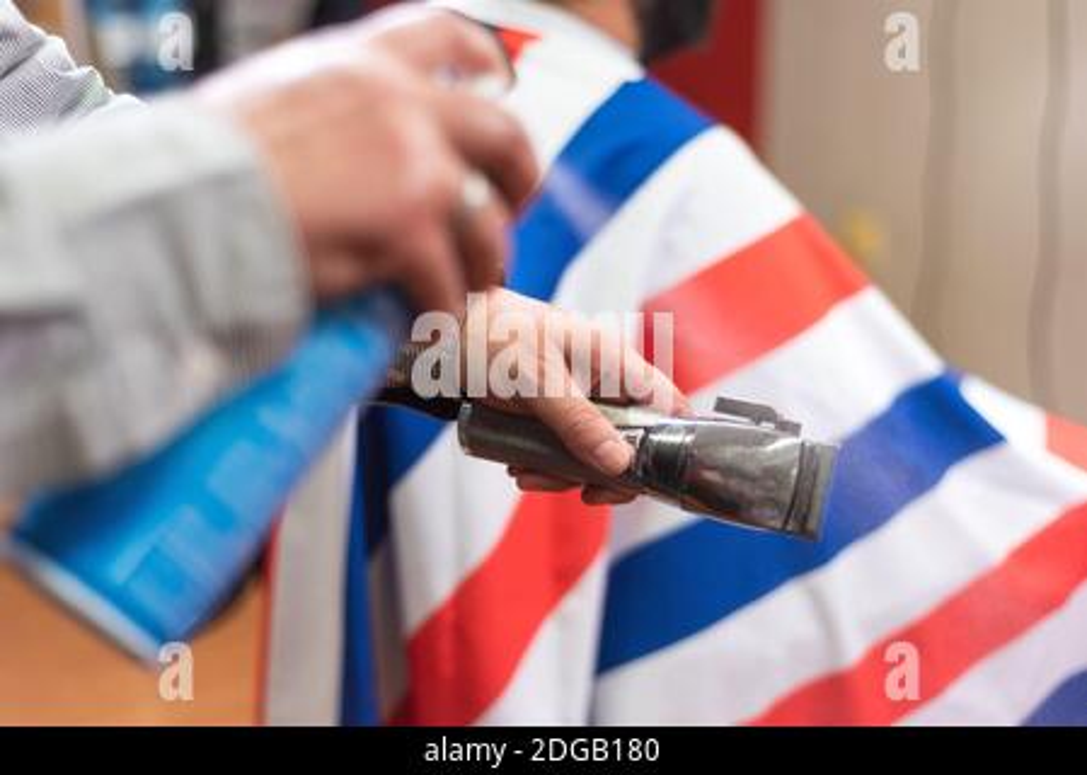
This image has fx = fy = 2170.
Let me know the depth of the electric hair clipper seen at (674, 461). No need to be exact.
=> About 0.88 metres.
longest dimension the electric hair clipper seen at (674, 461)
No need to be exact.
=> About 0.18 metres.
